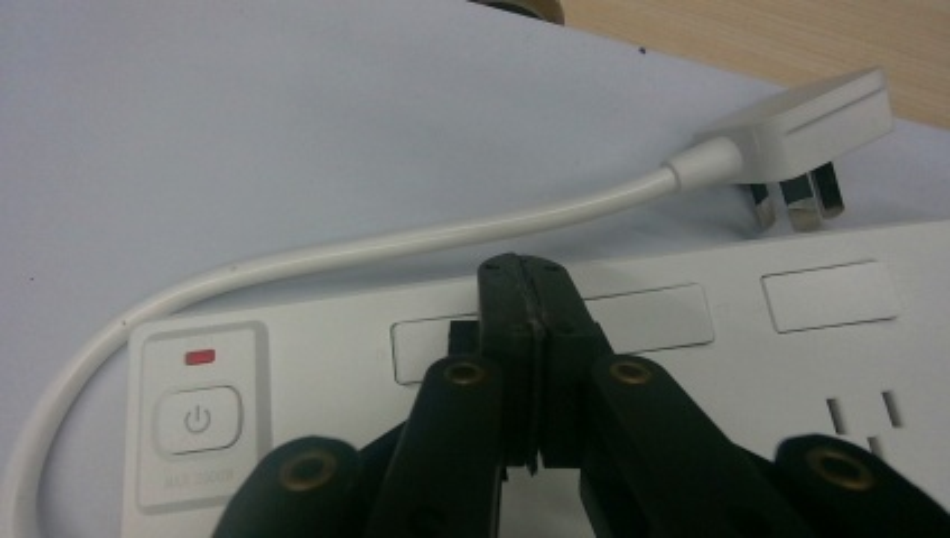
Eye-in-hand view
What would a ruler say the power button at (200, 413) is, lengthwise, in cm? Roughly is fine. Number only.
2

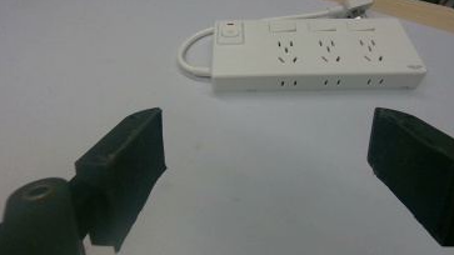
What would a ruler say the power strip at (319, 54) is, lengthwise, in cm? Roughly is fine. Number only.
21

